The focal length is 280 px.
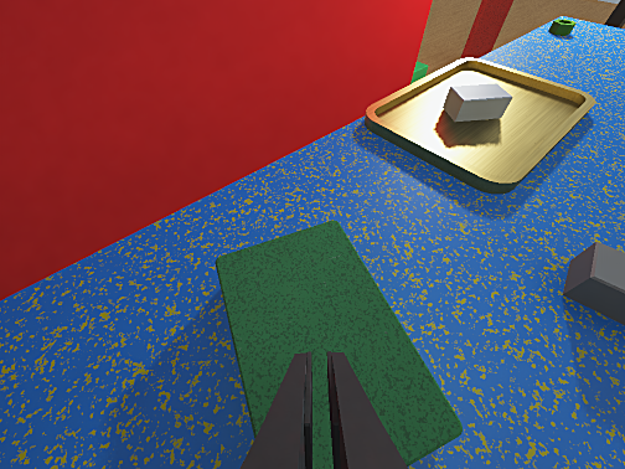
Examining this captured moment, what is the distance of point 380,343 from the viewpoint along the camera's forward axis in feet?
0.383

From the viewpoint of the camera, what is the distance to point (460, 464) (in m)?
0.112

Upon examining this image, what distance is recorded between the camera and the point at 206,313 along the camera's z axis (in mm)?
151

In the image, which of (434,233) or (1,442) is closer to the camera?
(1,442)

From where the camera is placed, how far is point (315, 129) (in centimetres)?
61.4

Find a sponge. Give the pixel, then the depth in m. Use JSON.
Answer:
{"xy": [319, 317], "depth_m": 0.124}

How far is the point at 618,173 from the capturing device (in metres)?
0.219

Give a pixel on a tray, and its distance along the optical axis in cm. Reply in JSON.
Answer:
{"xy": [480, 137], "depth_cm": 24.5}

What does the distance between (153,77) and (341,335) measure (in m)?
0.406

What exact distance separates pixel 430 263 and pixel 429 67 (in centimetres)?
228.6

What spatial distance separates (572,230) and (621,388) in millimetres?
99

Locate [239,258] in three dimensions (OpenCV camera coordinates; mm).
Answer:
(-38, 13, 143)

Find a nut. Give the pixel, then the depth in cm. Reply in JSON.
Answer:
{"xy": [562, 27], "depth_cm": 40.1}

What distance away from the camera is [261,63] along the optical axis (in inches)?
17.33

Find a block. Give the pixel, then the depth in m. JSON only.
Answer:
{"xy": [476, 102], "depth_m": 0.246}

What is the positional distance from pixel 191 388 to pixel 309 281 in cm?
7.4

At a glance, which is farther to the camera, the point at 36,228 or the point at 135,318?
the point at 36,228

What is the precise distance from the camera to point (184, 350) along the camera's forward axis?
0.457 feet

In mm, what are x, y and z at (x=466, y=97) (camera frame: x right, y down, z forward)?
(138, -123, 247)

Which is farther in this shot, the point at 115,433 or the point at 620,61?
the point at 620,61

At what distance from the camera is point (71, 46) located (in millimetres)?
293
